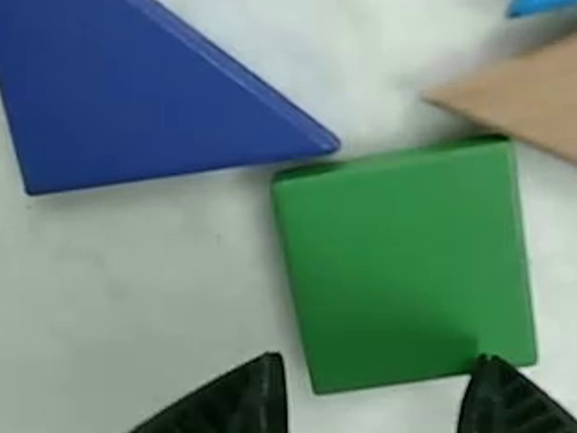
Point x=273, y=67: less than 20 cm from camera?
yes
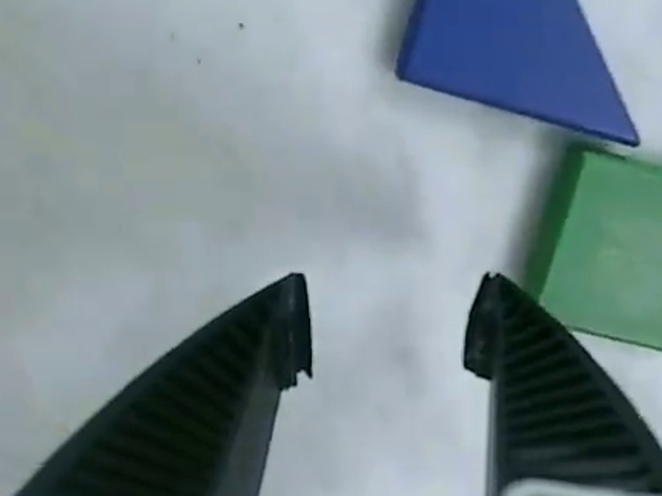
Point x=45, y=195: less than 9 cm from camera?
no
